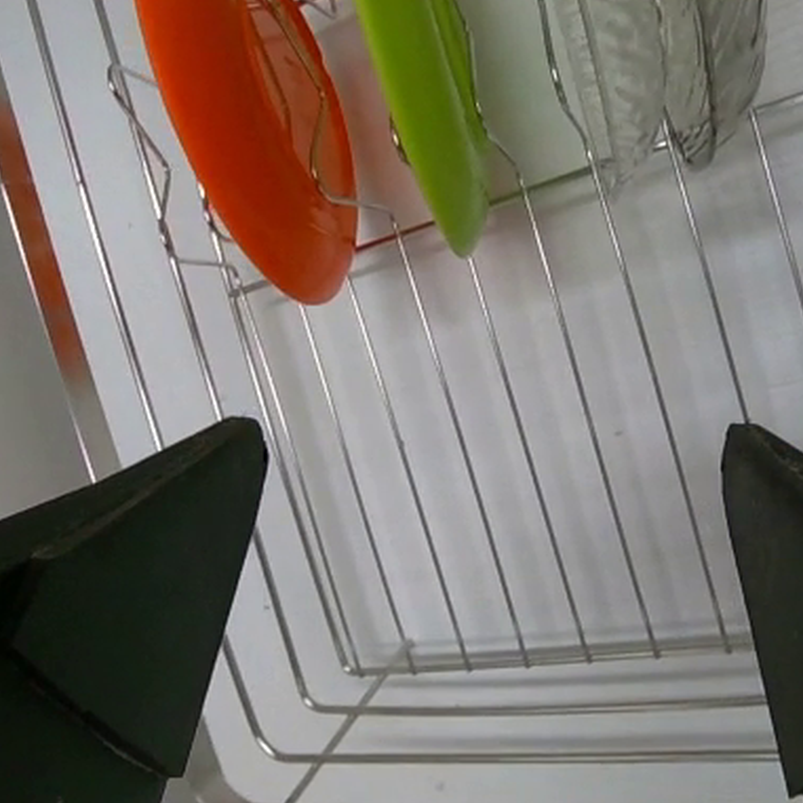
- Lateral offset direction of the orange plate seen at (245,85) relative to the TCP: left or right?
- left
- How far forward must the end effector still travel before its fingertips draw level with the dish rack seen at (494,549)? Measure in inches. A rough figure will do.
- 4 inches
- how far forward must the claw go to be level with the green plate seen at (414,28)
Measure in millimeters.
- 120 millimeters
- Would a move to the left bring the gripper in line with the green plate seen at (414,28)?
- yes
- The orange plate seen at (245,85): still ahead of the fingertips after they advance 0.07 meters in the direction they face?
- yes
